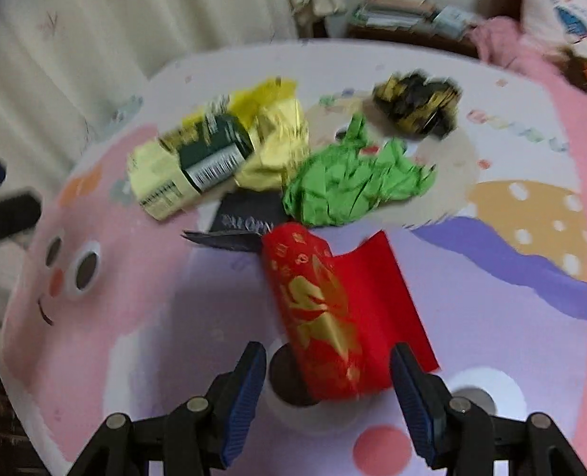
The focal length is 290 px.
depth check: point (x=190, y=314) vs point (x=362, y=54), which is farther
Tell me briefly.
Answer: The farther one is point (x=362, y=54).
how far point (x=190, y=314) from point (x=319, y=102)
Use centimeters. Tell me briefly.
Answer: The distance is about 22.9 centimeters.
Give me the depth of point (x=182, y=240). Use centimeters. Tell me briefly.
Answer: Close to 22.4 centimeters.
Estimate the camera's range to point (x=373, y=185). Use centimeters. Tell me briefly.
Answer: I'd estimate 16.9 centimeters.
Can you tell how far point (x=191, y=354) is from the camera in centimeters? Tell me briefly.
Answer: Looks like 17.5 centimeters.
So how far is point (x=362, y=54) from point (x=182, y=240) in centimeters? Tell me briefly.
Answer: My estimate is 31.6 centimeters.
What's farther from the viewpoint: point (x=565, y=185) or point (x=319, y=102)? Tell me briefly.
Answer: Point (x=319, y=102) is further.
